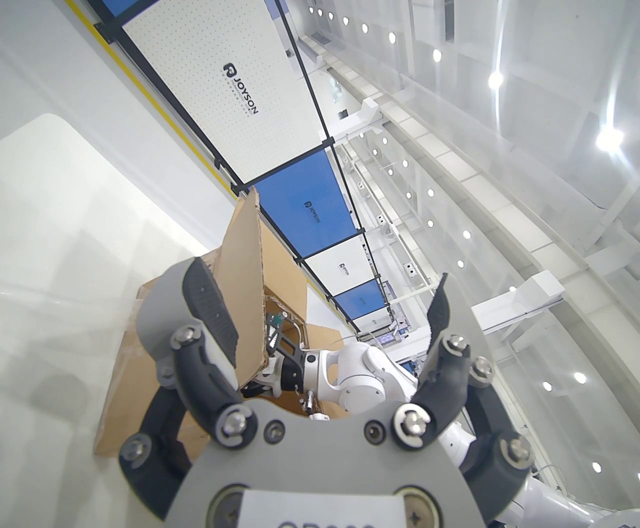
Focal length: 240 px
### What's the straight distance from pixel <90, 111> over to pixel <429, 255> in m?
10.27

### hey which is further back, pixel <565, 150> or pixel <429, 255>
pixel <429, 255>

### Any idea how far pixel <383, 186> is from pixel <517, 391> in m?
9.31

